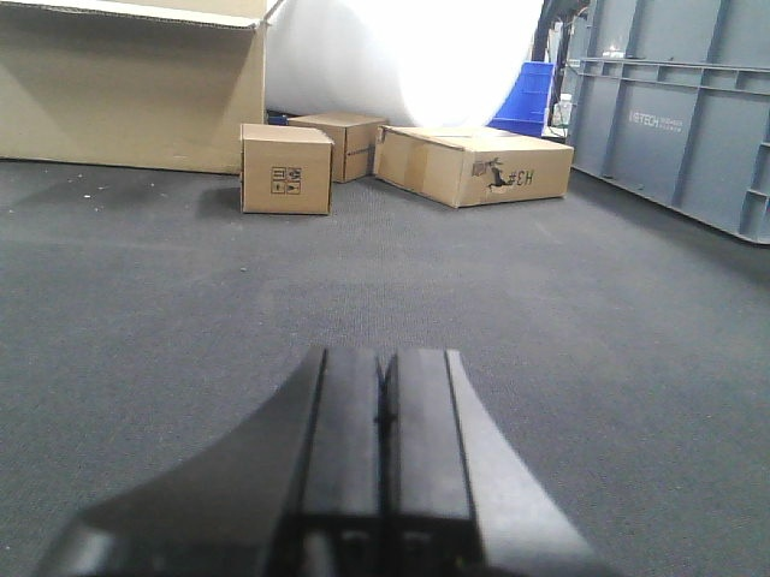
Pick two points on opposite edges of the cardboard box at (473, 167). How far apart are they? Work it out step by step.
True size ≈ 31.9 cm
Edges: (374, 166), (569, 168)
Size in the image = √((569 - 374)² + (168 - 166)²) = 195 px
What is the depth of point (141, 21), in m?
0.866
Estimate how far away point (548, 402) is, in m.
0.396
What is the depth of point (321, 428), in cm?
8.9
